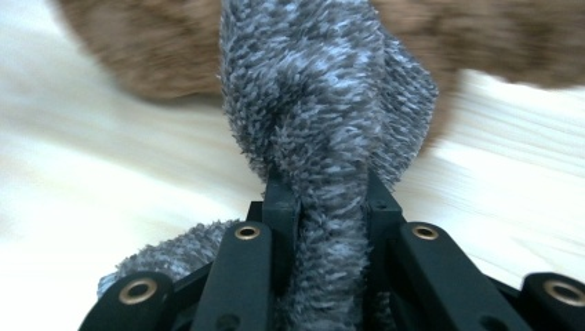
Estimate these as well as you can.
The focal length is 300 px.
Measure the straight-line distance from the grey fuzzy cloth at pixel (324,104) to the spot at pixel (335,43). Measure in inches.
0.6 in
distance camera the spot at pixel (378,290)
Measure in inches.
3.0 in
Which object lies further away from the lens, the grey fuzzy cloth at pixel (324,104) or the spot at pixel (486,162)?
the spot at pixel (486,162)
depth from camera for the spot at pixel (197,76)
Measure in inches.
8.0 in
